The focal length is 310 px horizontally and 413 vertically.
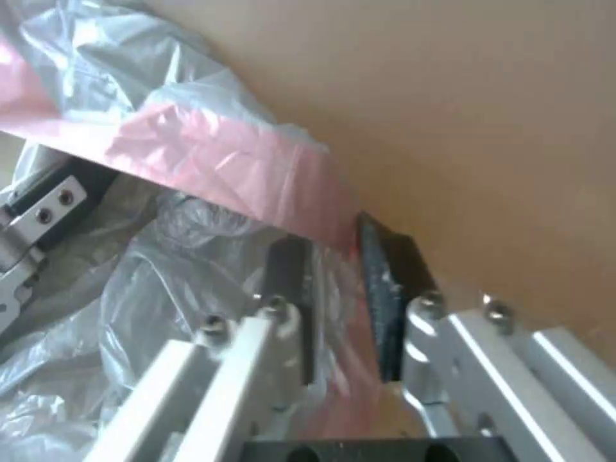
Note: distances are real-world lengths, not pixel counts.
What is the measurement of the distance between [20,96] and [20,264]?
0.175 feet

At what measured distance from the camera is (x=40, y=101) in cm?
13.0

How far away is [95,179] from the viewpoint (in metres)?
0.14

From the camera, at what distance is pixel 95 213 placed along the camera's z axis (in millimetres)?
140

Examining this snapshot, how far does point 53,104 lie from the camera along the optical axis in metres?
0.13

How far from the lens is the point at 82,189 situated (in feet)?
0.46

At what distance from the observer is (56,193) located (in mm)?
135

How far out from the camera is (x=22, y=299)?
13.5cm

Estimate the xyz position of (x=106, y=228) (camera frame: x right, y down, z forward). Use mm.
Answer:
(-94, 0, 144)

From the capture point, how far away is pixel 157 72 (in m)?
0.13

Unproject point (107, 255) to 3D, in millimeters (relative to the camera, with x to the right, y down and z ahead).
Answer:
(-94, 9, 145)

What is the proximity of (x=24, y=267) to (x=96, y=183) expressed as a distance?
0.04m

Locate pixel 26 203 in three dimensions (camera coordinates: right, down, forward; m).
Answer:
(-0.125, -0.008, 0.137)

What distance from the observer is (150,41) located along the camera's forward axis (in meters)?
0.13
